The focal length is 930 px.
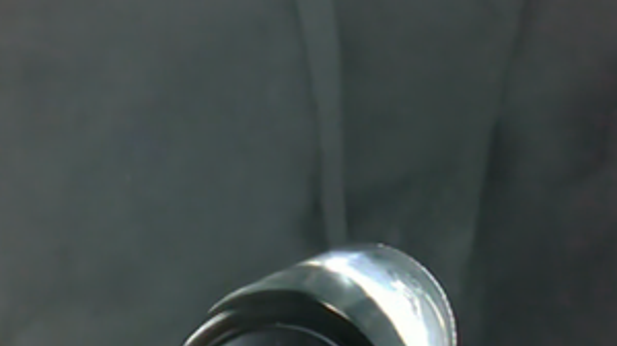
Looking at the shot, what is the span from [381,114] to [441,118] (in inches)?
0.88

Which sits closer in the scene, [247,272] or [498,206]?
[498,206]

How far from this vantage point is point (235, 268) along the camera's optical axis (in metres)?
0.369

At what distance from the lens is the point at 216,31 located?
0.364 meters

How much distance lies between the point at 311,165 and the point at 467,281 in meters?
0.072

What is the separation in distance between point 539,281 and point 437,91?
7.5cm

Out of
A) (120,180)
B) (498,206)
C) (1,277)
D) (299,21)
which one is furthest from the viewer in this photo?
(1,277)

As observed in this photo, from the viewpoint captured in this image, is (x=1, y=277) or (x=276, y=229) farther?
(x=1, y=277)

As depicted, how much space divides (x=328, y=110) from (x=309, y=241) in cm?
5.1

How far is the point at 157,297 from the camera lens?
0.384m

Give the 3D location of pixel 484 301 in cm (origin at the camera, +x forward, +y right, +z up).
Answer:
(33.2, 6.2, -4.5)

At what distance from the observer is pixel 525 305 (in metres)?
0.326

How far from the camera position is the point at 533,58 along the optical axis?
1.046 ft

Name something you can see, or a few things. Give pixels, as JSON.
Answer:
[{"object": "jar", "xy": [367, 293]}]

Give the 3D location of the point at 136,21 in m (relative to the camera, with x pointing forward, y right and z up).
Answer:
(0.378, -0.071, 0.062)

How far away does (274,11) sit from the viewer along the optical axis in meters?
0.354

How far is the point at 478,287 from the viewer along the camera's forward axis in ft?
1.091

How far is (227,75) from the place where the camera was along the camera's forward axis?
364 mm
